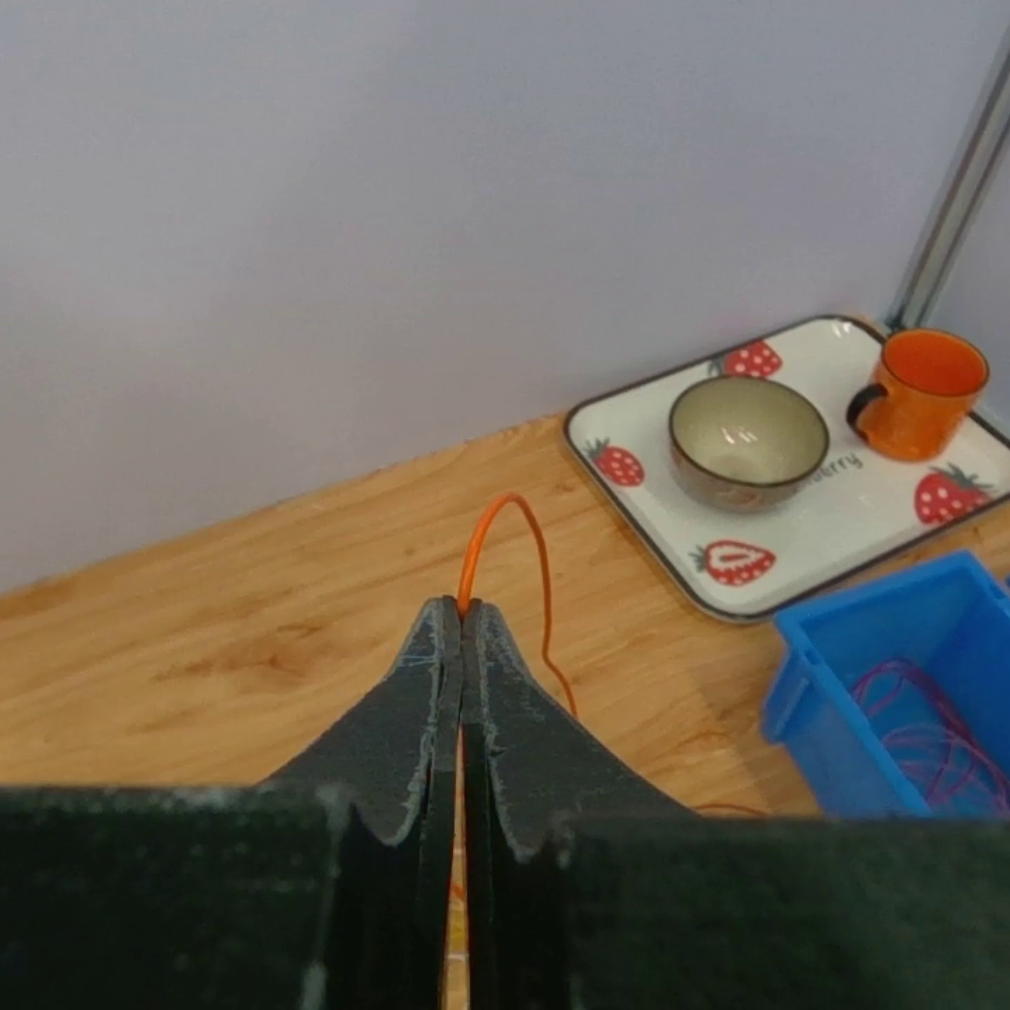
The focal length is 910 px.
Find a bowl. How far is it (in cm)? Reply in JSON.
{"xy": [744, 425], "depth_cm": 78.8}
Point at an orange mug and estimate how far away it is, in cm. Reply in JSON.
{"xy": [932, 373], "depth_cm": 79.4}
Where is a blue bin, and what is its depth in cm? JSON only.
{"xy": [932, 615], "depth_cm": 63.1}
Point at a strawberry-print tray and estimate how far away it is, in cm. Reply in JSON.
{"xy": [876, 502], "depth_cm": 78.1}
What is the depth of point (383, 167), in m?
0.608
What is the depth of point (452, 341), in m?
0.743
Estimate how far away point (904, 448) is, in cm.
80.0
